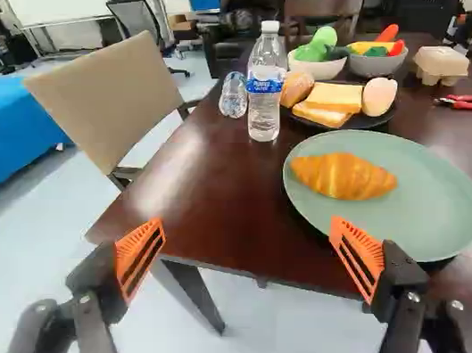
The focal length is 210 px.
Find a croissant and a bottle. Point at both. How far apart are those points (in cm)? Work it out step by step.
Croissant: pixel (338, 175), depth: about 28.6 cm
Bottle: pixel (267, 63), depth: about 33.3 cm
Offset across the image: about 19.8 cm
Depth offset = 33.3 - 28.6 = 4.7 cm
Total distance = sqrt(offset across the image^2 + depth offset^2) = sqrt(19.8^2 + 4.7^2) = 20.4 cm
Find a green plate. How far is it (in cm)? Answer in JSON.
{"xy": [433, 213], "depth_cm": 26.6}
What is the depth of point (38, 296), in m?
0.92
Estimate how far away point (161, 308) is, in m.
0.84
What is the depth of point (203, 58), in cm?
357.5
